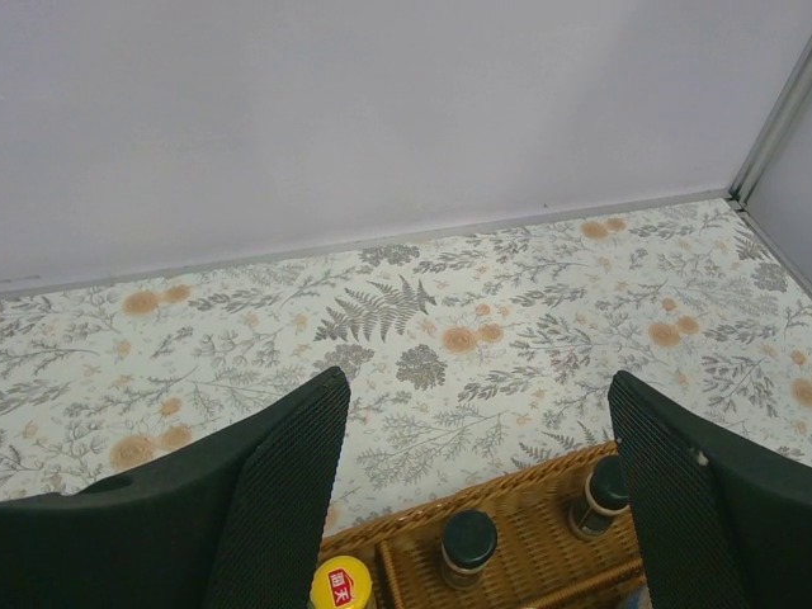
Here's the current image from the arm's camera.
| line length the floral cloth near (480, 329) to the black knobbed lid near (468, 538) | 31.1 centimeters |
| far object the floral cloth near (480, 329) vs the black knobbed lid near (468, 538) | the floral cloth |
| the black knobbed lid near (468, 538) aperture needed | 4.0 centimeters |
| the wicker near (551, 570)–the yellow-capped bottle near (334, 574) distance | 25.7 centimeters |
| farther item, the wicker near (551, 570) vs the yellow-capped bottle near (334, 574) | the wicker |
